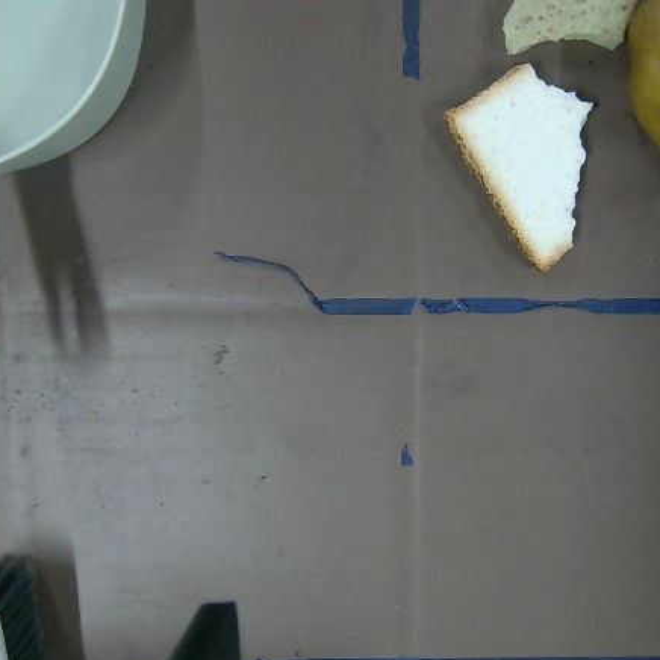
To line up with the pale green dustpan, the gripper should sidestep left.
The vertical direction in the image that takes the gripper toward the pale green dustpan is up.
